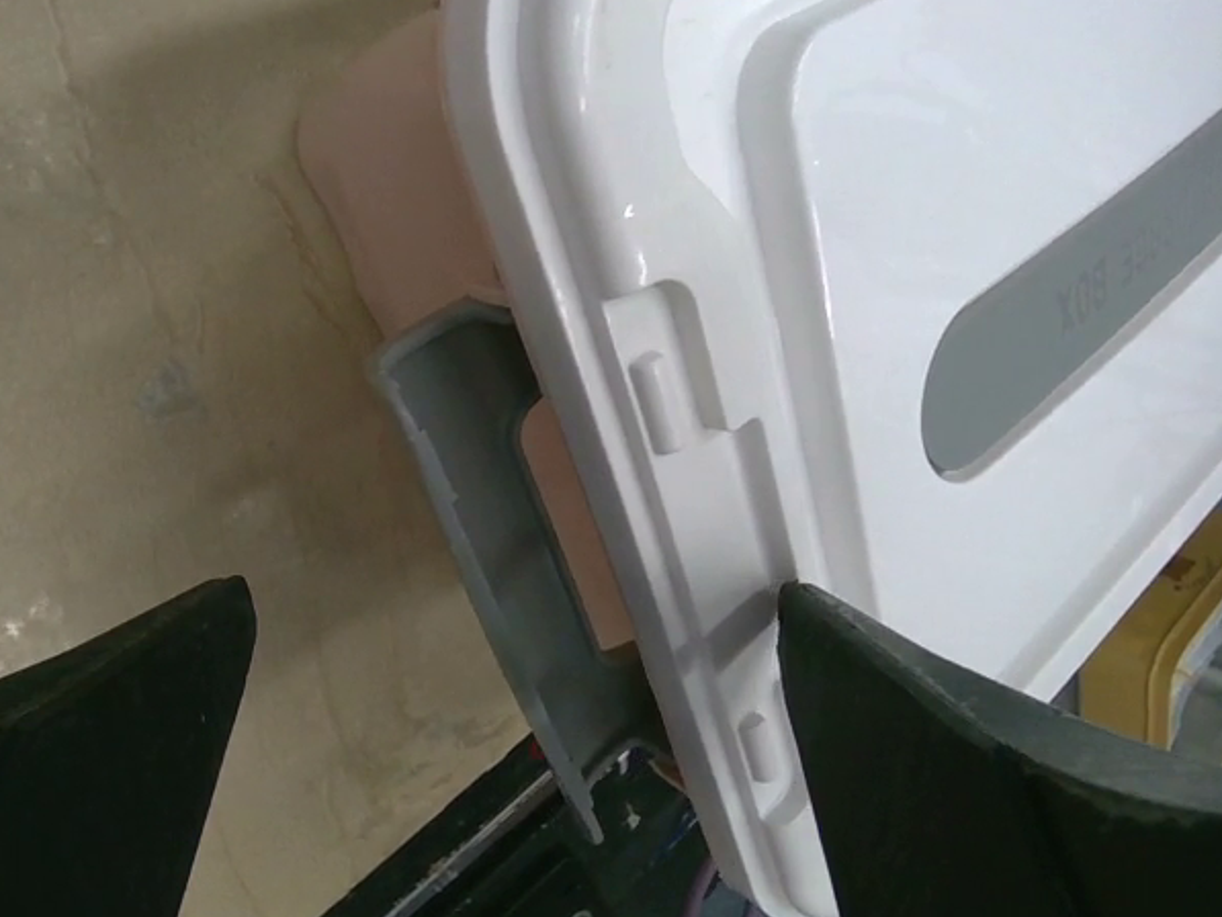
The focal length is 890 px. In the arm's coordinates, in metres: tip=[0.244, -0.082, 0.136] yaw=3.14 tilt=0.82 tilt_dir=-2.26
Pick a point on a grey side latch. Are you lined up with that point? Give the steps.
Grey side latch: pixel (475, 471)
Where the gripper would land if it went straight down: (512, 597)
Gap right in the picture ≈ -0.007 m
Gap up in the picture ≈ 0.023 m
Picture right, in the arm's axes = (cos(yaw), sin(yaw)) = (cos(3.14), sin(3.14)) = (-1.000, 0.002)
Picture up, in the arm's axes = (-sin(yaw), cos(yaw)) = (-0.002, -1.000)
Move = gap right * picture right + gap up * picture up = -0.007 * (-1.000, 0.002) + 0.023 * (-0.002, -1.000) = (0.007, -0.023) m
New position = tip + move = (0.244, -0.082) + (0.007, -0.023) = (0.251, -0.105) m
Length of the move = sqrt(0.007^2 + (-0.023)^2) = 0.024 m
Lined up (within 0.02 m)? 0.024 >= 0.02, so no
